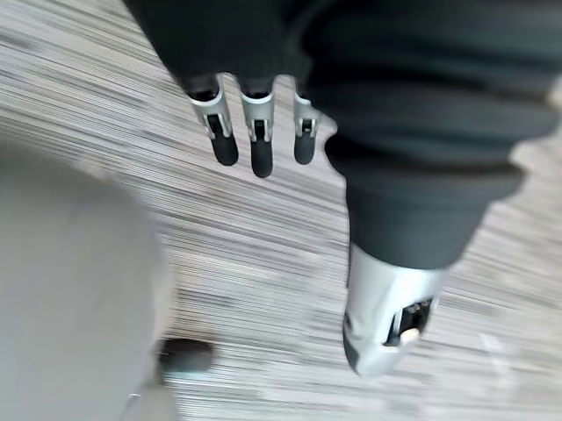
The spot at (x=220, y=260) lies at roughly 52 centimetres from the camera.
The spot at (x=406, y=246) lies at roughly 6 centimetres from the camera.
The spot at (x=241, y=150) lies at roughly 56 centimetres from the camera.
The spot at (x=333, y=228) lies at roughly 62 centimetres from the camera.
The spot at (x=414, y=191) lies at roughly 6 centimetres from the camera.
The spot at (x=168, y=44) lies at roughly 7 centimetres from the camera.
From the lens, the spot at (x=514, y=91) is about 5 centimetres away.
The vector from the spot at (x=333, y=228) to the spot at (x=168, y=44) has a length of 57 centimetres.
